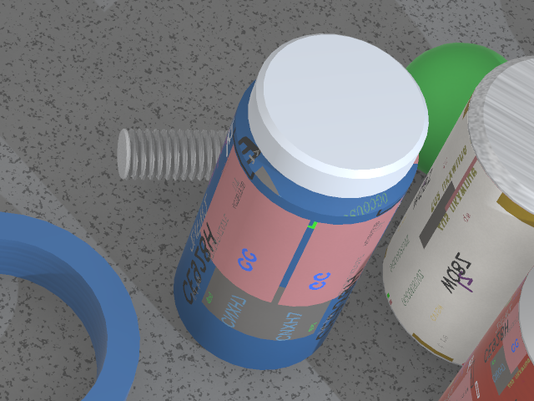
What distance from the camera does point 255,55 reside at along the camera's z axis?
2.361 ft

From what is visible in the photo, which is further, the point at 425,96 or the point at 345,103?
the point at 425,96

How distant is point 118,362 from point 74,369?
2.8 cm

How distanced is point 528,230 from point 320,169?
0.09 m

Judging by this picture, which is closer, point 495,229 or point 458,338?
point 495,229

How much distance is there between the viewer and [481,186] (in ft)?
1.91

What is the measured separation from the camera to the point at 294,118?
21.11 inches

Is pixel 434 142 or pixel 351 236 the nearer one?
pixel 351 236

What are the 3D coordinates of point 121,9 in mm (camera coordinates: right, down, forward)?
(-61, -80, 716)

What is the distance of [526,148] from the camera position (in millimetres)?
581

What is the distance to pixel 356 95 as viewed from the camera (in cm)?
54.7

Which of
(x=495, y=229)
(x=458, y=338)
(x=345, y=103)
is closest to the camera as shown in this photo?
(x=345, y=103)

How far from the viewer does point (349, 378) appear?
2.110 feet

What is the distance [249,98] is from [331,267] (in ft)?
0.21

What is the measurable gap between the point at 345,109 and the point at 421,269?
109mm

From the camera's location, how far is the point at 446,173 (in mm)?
603

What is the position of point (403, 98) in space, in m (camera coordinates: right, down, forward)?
(0.044, -0.033, 0.552)

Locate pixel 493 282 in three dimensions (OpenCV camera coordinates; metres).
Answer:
(0.081, 0.029, 0.607)

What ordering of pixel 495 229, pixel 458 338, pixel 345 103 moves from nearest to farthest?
pixel 345 103, pixel 495 229, pixel 458 338

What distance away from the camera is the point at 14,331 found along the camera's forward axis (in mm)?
620

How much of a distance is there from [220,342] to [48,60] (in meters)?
0.15

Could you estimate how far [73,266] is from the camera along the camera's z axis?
613 millimetres
